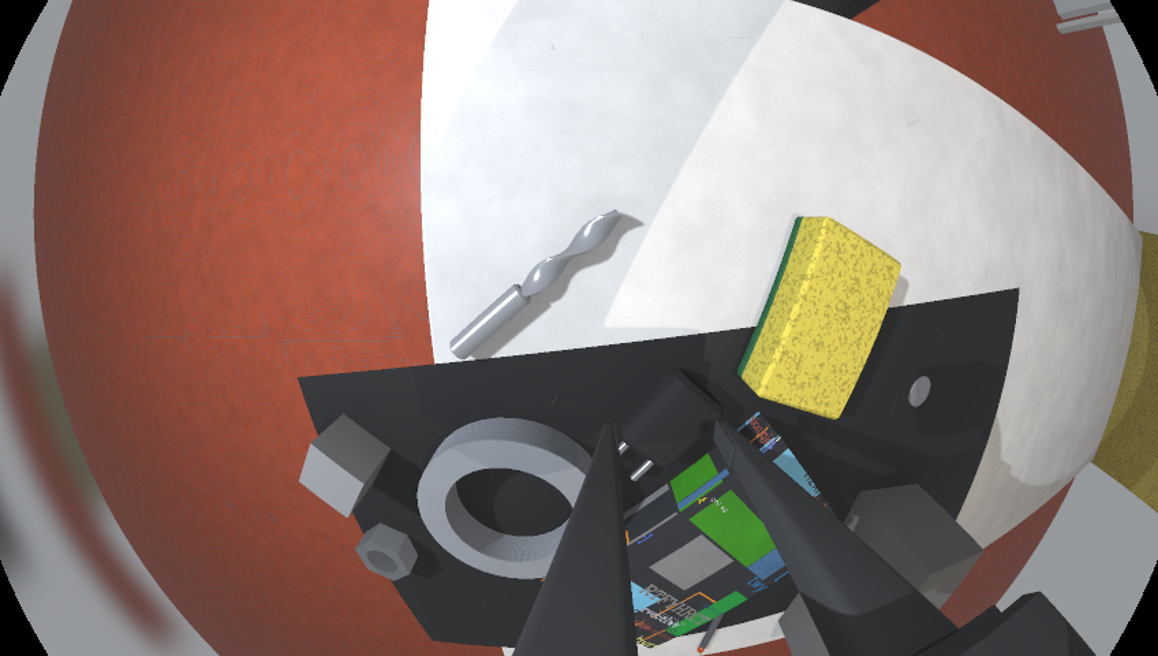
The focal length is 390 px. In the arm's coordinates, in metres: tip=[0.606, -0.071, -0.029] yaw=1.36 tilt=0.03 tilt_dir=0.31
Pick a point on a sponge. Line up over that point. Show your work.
Sponge: pixel (820, 317)
Spot straight below the gripper: (642, 369)
Error right in the picture ~ 0.082 m
Error up in the picture ~ 0.036 m
Picture right, in the arm's axes = (cos(yaw), sin(yaw)) = (cos(1.36), sin(1.36)) = (0.209, 0.978)
Picture up, in the arm's axes = (-sin(yaw), cos(yaw)) = (-0.978, 0.209)
Move = error right * picture right + error up * picture up = 0.082 * (0.209, 0.978) + 0.036 * (-0.978, 0.209) = (-0.018, 0.088) m
New position = tip + move = (0.606, -0.071) + (-0.018, 0.088) = (0.588, 0.017) m
Length of the move = sqrt((-0.018)**2 + 0.088**2) = 0.090 m
Lined up before moving (within 0.02 m)? 0.090 >= 0.02, so no
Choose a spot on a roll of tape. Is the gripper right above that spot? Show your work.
Roll of tape: pixel (505, 451)
Spot straight below the gripper: (642, 369)
Error right in the picture ~ -0.069 m
Error up in the picture ~ -0.035 m
Picture right, in the arm's axes = (cos(yaw), sin(yaw)) = (cos(1.36), sin(1.36)) = (0.209, 0.978)
Picture up, in the arm's axes = (-sin(yaw), cos(yaw)) = (-0.978, 0.209)
Move = error right * picture right + error up * picture up = -0.069 * (0.209, 0.978) + (-0.035) * (-0.978, 0.209) = (0.020, -0.075) m
New position = tip + move = (0.606, -0.071) + (0.020, -0.075) = (0.626, -0.146) m
Length of the move = sqrt(0.020**2 + (-0.075)**2) = 0.078 m
Lined up (within 0.02 m)? 0.078 >= 0.02, so no
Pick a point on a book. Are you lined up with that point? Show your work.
Book: pixel (703, 541)
Spot straight below the gripper: (642, 369)
Error right in the picture ~ 0.041 m
Error up in the picture ~ -0.102 m
Picture right, in the arm's axes = (cos(yaw), sin(yaw)) = (cos(1.36), sin(1.36)) = (0.209, 0.978)
Picture up, in the arm's axes = (-sin(yaw), cos(yaw)) = (-0.978, 0.209)
Move = error right * picture right + error up * picture up = 0.041 * (0.209, 0.978) + (-0.102) * (-0.978, 0.209) = (0.108, 0.019) m
New position = tip + move = (0.606, -0.071) + (0.108, 0.019) = (0.714, -0.052) m
Length of the move = sqrt(0.108**2 + 0.019**2) = 0.110 m
Lined up (within 0.02 m)? 0.110 >= 0.02, so no
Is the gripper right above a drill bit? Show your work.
Drill bit: pixel (530, 286)
Spot straight below the gripper: (642, 369)
Error right in the picture ~ -0.055 m
Error up in the picture ~ 0.046 m
Picture right, in the arm's axes = (cos(yaw), sin(yaw)) = (cos(1.36), sin(1.36)) = (0.209, 0.978)
Picture up, in the arm's axes = (-sin(yaw), cos(yaw)) = (-0.978, 0.209)
Move = error right * picture right + error up * picture up = -0.055 * (0.209, 0.978) + 0.046 * (-0.978, 0.209) = (-0.056, -0.044) m
New position = tip + move = (0.606, -0.071) + (-0.056, -0.044) = (0.550, -0.115) m
Length of the move = sqrt((-0.056)**2 + (-0.044)**2) = 0.071 m
Lined up (within 0.02 m)? 0.071 >= 0.02, so no
